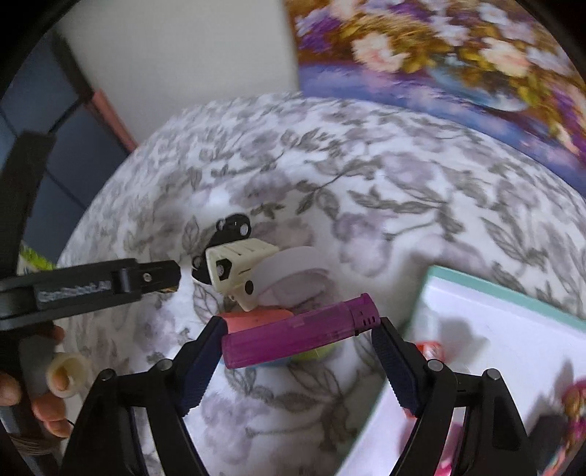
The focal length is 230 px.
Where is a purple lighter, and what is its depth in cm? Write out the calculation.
Location: (296, 334)
Endpoints: (294, 315), (305, 351)
Apparent size = sqrt((305 - 294)^2 + (351 - 315)^2) = 38 px
Physical size ≈ 1.8 cm
Depth = focal length * physical size / apparent size = 230 * 1.8 / 38 = 10.9 cm
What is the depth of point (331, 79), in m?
0.297
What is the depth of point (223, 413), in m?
0.144
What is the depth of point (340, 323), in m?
0.100
